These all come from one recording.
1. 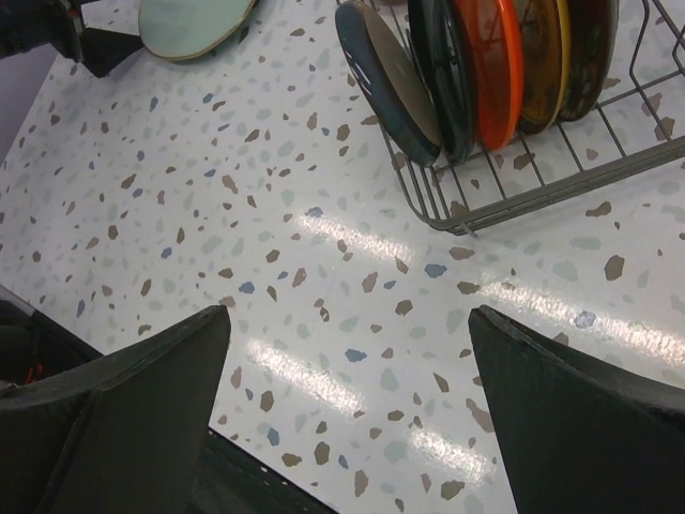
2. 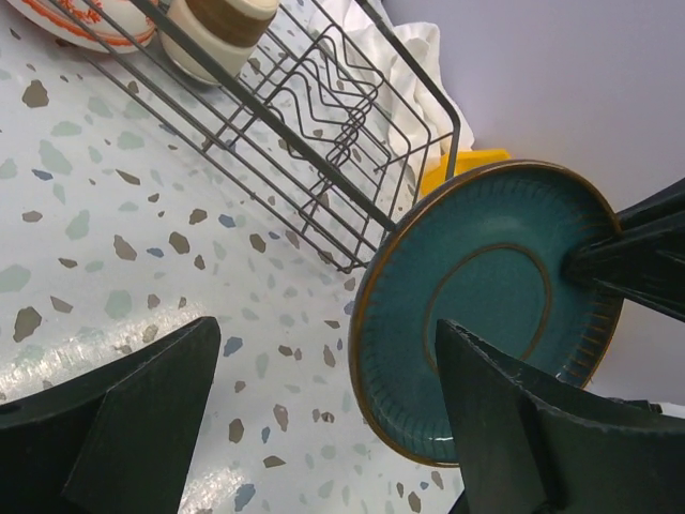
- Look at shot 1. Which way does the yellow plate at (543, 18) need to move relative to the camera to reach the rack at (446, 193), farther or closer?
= farther
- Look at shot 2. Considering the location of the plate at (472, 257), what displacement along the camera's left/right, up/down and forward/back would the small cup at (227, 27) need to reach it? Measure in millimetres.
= right by 147, down by 181 and back by 146
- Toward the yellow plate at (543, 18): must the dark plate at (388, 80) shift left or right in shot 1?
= right
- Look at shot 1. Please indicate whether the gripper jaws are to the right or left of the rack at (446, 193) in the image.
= left
